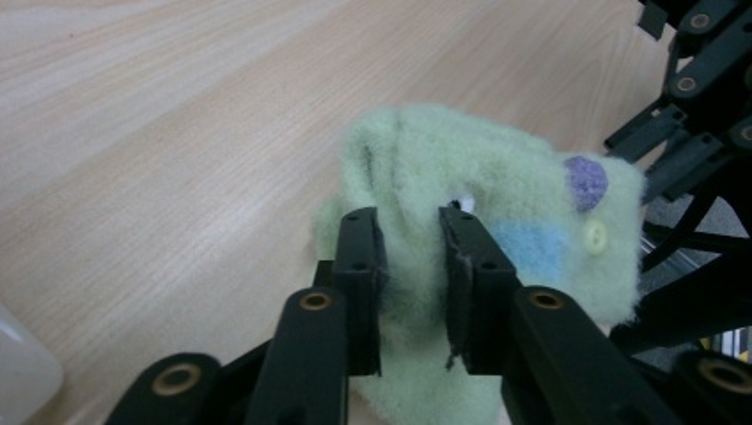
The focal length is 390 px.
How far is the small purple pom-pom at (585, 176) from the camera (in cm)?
12.0
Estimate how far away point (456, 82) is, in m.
0.202
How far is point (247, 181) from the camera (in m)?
0.140
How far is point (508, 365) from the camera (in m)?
0.073
